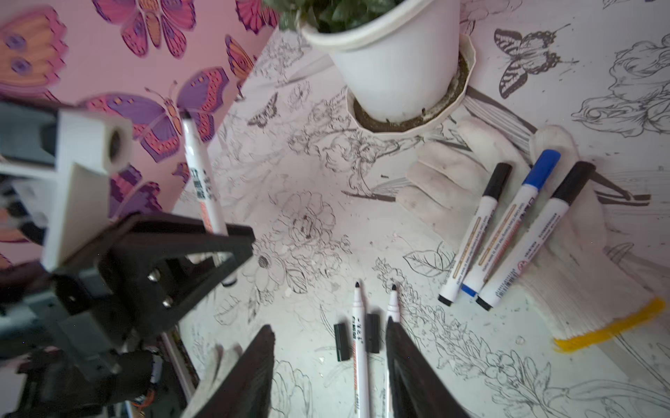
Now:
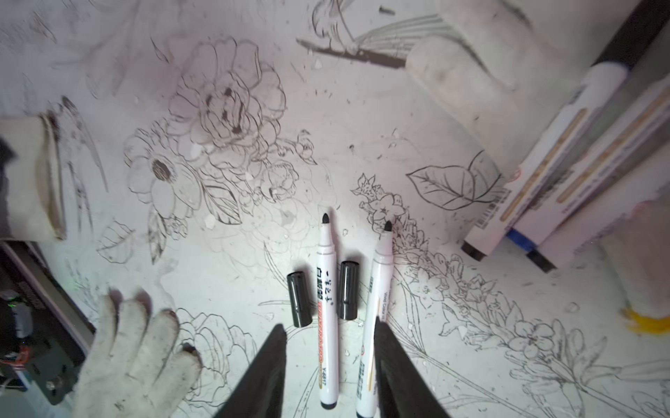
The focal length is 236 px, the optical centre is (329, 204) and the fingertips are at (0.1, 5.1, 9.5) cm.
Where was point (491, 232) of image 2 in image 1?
[450, 286]
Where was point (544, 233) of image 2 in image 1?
[479, 285]
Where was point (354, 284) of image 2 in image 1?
[376, 330]
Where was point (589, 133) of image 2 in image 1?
[489, 228]
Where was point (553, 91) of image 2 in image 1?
[470, 208]
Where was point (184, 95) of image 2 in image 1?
[281, 220]
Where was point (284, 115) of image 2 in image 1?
[334, 227]
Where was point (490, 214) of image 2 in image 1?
[448, 275]
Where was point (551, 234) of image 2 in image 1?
[483, 285]
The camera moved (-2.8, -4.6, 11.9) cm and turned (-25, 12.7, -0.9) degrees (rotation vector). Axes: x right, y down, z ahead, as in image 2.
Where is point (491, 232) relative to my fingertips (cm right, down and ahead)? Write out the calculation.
In image 1: (450, 286)
Lens distortion: small
Corrected for the turn = (450, 286) rotated by (25, -12.7, 0.9) degrees = (385, 179)
Disparity in x = 385 - 491 = -106 px
Pixels from centre = 385 - 329 = 56 px
Depth = (focal length * move right - pixels from centre * move ahead) / disparity = (236 * (-2.8) - 56 * 11.9) / (-106) = (-660.8 - 666.4) / (-106) = -1327.2 / (-106) = 12.5 cm
Right of the camera = (x - centre x) * depth / focal length = (491 - 329) * 12.5 / 236 = 8.6 cm
Down from the camera = (y - centre y) * depth / focal length = (232 - 204) * 12.5 / 236 = 1.5 cm
From the fingertips = (right, down, depth) - fingertips = (8.6, 1.5, 12.5) - (0.1, 5.1, 9.5) = (8.5, -3.6, 3.0) cm
If I closed now, would that point be between the fingertips? no
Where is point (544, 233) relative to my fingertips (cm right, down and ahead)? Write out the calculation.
In image 1: (479, 285)
Lens distortion: small
Corrected for the turn = (479, 285) rotated by (25, -12.7, 0.9) degrees = (408, 178)
Disparity in x = 408 - 544 = -136 px
Pixels from centre = 408 - 329 = 79 px
Depth = (focal length * move right - pixels from centre * move ahead) / disparity = (236 * (-2.8) - 79 * 11.9) / (-136) = (-660.8 - 940.1) / (-136) = -1600.9 / (-136) = 11.8 cm
Right of the camera ≈ 10.8 cm
Down from the camera ≈ 1.3 cm
From the fingertips = (right, down, depth) - fingertips = (10.8, 1.3, 11.8) - (0.1, 5.1, 9.5) = (10.7, -3.8, 2.3) cm
If I closed now, would that point be between the fingertips? no
